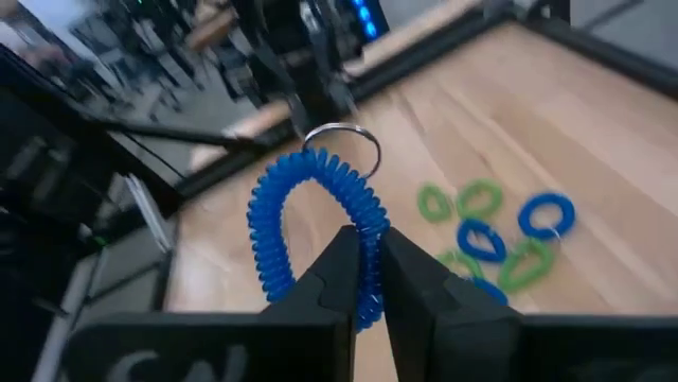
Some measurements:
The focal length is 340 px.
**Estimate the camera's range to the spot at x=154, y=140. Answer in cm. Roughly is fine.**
The depth of the spot at x=154, y=140 is 66 centimeters.

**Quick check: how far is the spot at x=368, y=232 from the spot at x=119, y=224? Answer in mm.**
The spot at x=368, y=232 and the spot at x=119, y=224 are 790 millimeters apart.

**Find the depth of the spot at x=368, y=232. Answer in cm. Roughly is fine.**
The spot at x=368, y=232 lies at roughly 10 centimeters from the camera.

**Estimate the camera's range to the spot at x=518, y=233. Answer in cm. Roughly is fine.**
In this image, the depth of the spot at x=518, y=233 is roughly 36 centimeters.

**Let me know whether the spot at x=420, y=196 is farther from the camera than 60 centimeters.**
No.

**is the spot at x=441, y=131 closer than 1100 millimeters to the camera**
Yes.

